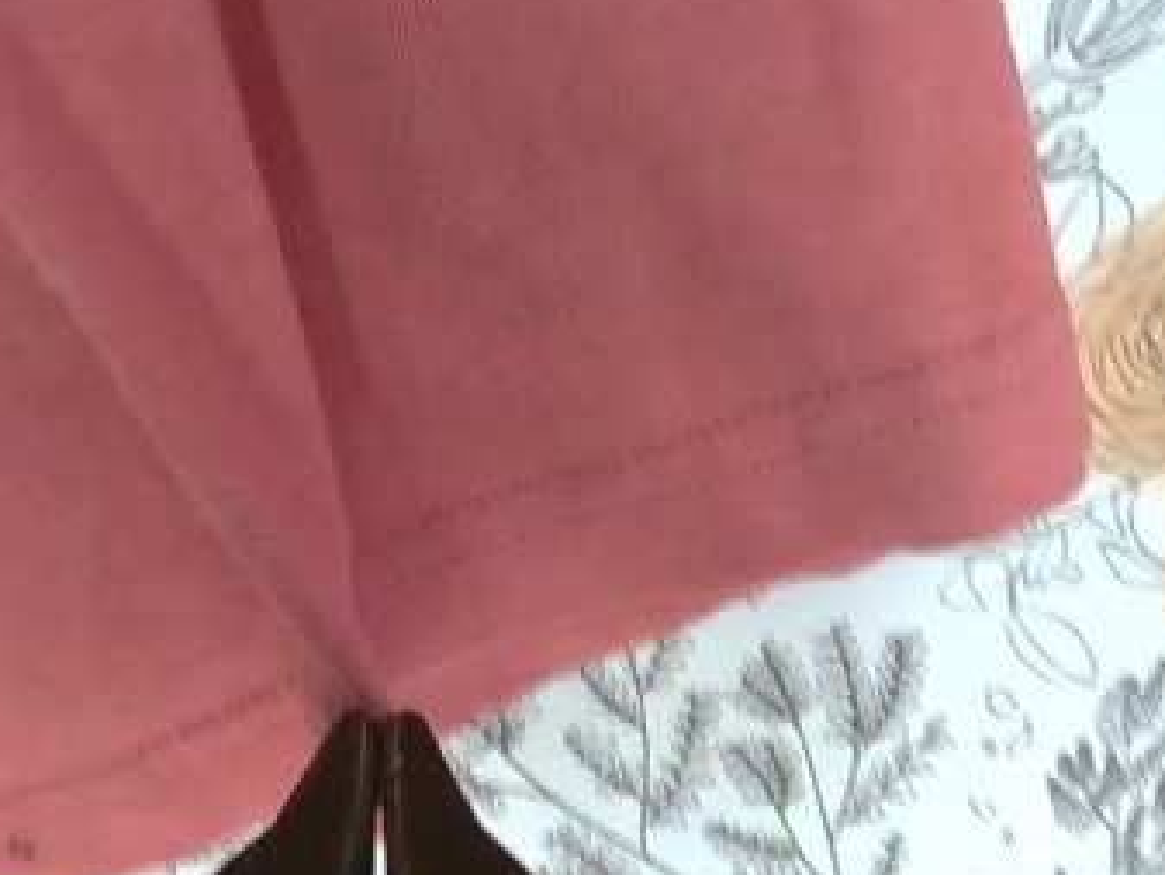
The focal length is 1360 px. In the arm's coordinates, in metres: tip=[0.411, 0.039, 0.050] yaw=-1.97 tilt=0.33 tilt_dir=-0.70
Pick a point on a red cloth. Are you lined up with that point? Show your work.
Red cloth: at (15, 254)
Spot straight below the gripper: (354, 567)
Error right in the image ≈ -0.038 m
Error up in the image ≈ 0.043 m
Image right, in the arm's axes = (cos(yaw), sin(yaw)) = (cos(-1.97), sin(-1.97)) = (-0.389, -0.921)
Image up, in the arm's axes = (-sin(yaw), cos(yaw)) = (0.921, -0.389)
Move = error right × image right + error up × image up = -0.038 × (-0.389, -0.921) + 0.043 × (0.921, -0.389) = (0.054, 0.018) m
Target = tip + move = (0.411, 0.039) + (0.054, 0.018) = (0.465, 0.057) m
Distance to move = √(0.054² + 0.018²) = 0.057 m
Lined up (within 0.02 m)? 0.057 ≥ 0.02, so no
